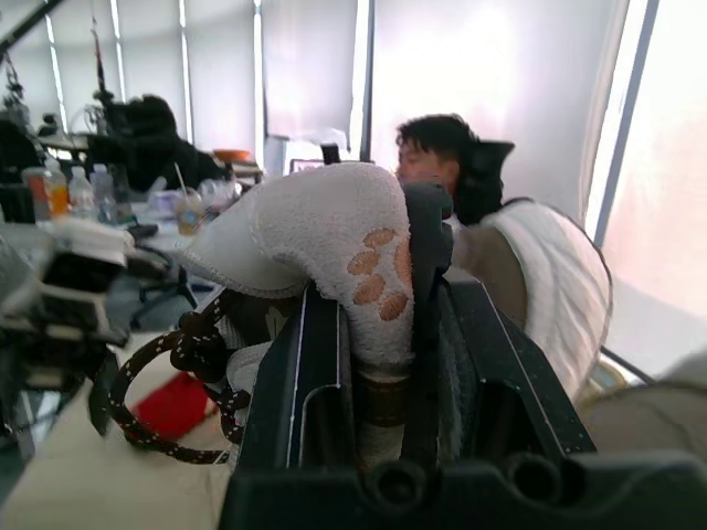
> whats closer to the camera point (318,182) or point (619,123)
point (318,182)
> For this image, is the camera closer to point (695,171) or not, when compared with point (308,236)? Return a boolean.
false
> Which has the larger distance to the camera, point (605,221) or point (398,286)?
point (605,221)
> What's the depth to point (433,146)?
97 centimetres
